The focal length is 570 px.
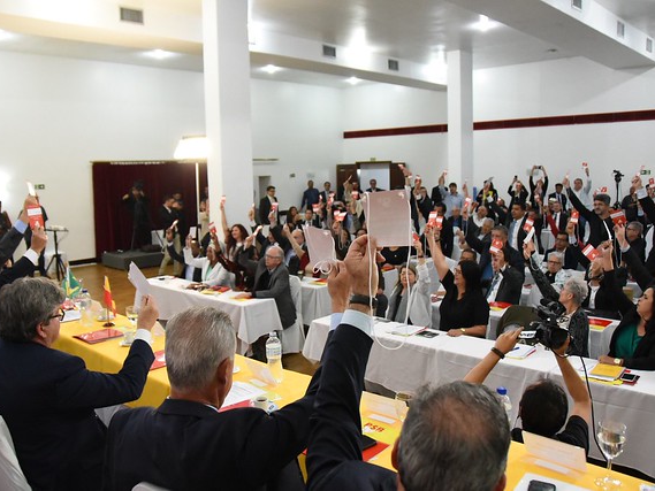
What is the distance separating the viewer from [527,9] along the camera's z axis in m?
6.65

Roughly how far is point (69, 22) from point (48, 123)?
5.28 m

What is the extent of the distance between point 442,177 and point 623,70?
5006 millimetres

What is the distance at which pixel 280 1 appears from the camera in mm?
7775

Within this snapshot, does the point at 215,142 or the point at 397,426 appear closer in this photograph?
the point at 397,426

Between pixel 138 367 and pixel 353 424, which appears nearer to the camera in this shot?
pixel 353 424

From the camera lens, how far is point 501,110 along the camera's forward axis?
48.1ft

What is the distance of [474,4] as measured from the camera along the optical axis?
645 centimetres

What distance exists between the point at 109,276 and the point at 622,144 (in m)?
11.4

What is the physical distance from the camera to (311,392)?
158 cm

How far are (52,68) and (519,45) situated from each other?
9.51 metres

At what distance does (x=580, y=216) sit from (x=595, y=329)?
6.36 meters

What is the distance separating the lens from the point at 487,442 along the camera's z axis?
0.99 m

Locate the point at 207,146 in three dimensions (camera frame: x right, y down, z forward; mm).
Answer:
(-1561, -1290, 7341)

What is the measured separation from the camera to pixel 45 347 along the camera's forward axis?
7.24 feet

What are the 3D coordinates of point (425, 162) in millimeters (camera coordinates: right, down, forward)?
(2818, -2390, 16349)

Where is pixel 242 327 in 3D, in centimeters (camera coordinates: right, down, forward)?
(-78, 75, 517)

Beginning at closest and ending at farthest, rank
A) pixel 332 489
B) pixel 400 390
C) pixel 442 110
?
pixel 332 489 → pixel 400 390 → pixel 442 110

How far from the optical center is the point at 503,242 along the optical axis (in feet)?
18.4

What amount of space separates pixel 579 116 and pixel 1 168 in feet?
41.4

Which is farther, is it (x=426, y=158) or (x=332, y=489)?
(x=426, y=158)

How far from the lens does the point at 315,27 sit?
913cm

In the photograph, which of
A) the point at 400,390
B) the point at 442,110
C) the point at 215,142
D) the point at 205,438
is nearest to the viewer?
the point at 205,438
